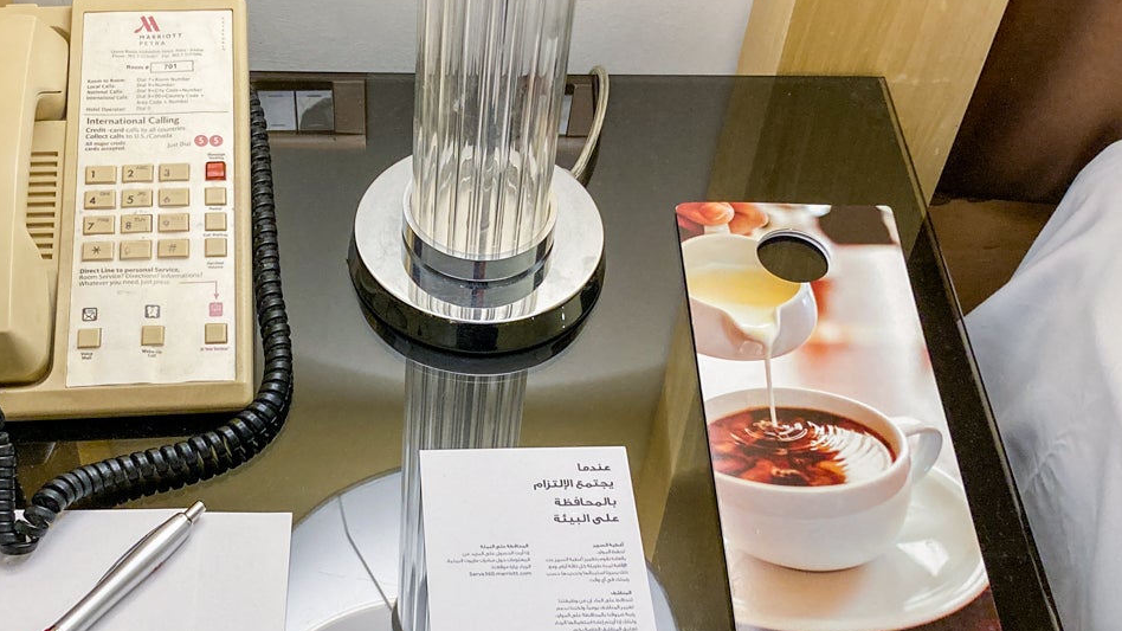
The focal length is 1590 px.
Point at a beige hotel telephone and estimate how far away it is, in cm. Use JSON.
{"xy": [100, 243], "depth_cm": 67.2}
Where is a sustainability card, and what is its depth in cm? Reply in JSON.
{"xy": [539, 599], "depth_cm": 62.0}
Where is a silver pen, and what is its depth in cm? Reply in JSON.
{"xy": [82, 616], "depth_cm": 60.3}
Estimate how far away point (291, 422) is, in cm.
69.0
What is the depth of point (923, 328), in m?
0.721
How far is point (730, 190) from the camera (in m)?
0.795
